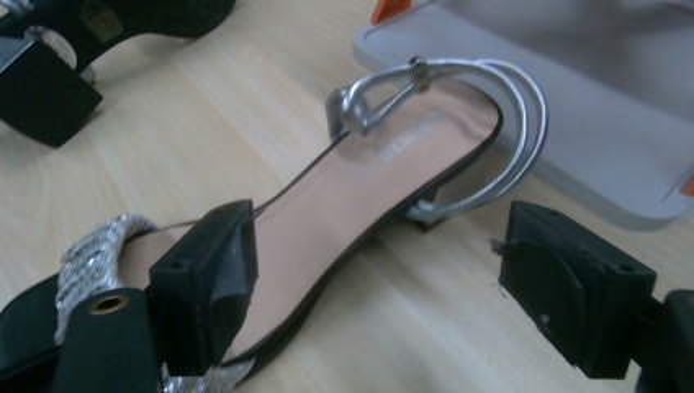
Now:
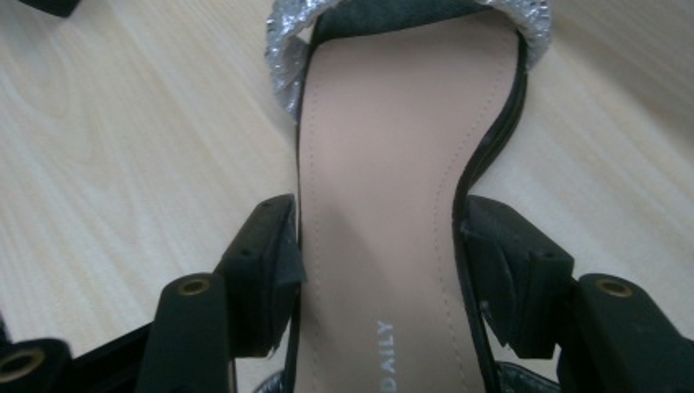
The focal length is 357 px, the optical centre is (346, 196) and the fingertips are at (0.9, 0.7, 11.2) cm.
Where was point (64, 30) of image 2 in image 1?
[51, 156]
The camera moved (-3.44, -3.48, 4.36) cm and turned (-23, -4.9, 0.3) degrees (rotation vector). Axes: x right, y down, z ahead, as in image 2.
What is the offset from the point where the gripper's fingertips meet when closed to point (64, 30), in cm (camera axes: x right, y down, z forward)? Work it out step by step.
In image 1: (51, 156)
Lens distortion: small, but there's too little parallax to triangulate reliably
Depth ≈ 17.9 cm
Right of the camera ≈ -14.3 cm
Down from the camera ≈ -8.4 cm
From the fingertips = (right, down, depth) - fingertips = (-14.3, -8.4, 17.9) - (0.9, 0.7, 11.2) = (-15.2, -9.1, 6.7) cm
Between the fingers? no
